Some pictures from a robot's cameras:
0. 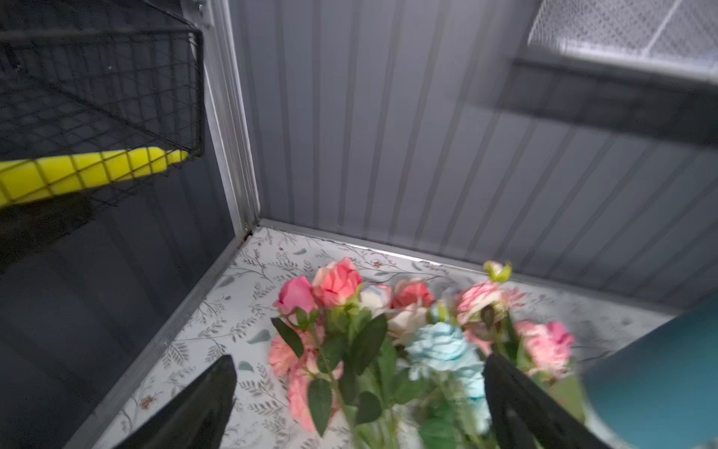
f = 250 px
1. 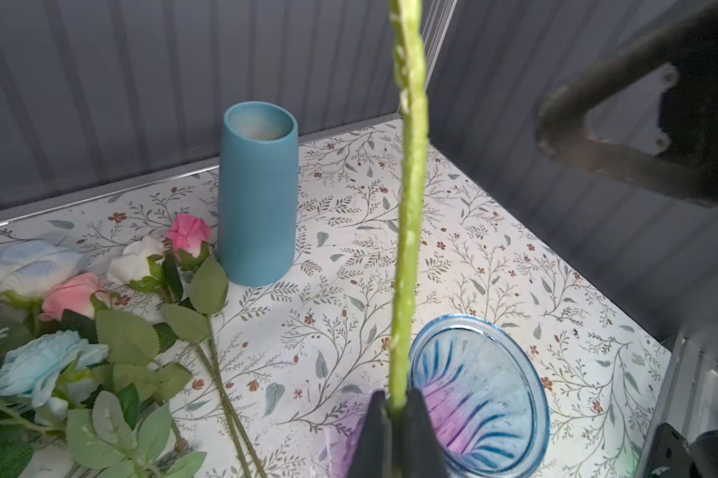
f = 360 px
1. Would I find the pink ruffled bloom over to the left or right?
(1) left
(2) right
(1) left
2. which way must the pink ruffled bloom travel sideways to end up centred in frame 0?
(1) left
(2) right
(1) left
